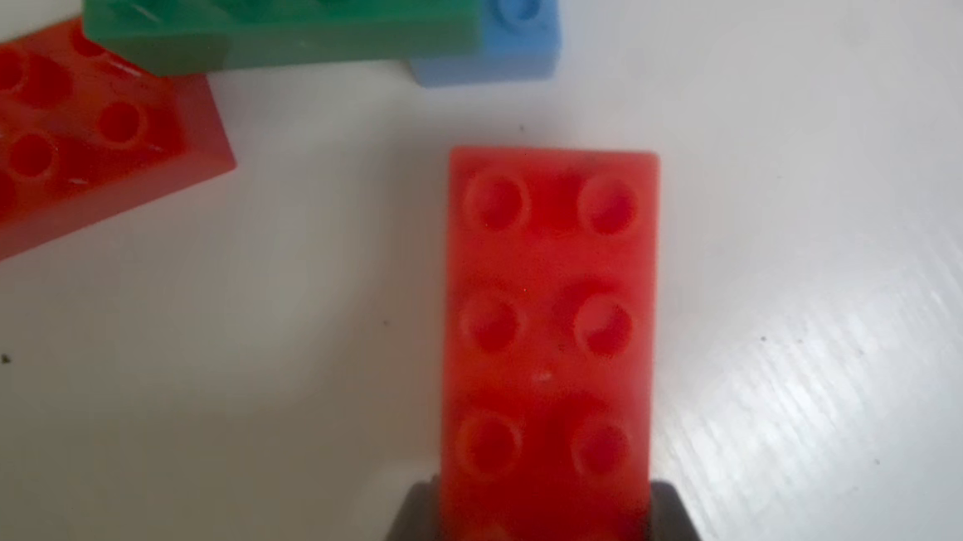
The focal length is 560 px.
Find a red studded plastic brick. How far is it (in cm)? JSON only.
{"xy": [553, 215], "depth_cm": 8.5}
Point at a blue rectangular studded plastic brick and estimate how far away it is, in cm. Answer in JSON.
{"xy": [520, 22], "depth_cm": 10.9}
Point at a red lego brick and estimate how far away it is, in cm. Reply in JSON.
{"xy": [27, 140], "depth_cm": 10.3}
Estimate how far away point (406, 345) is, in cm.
12.4
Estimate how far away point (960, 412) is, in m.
0.131
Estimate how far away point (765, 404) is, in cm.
12.8
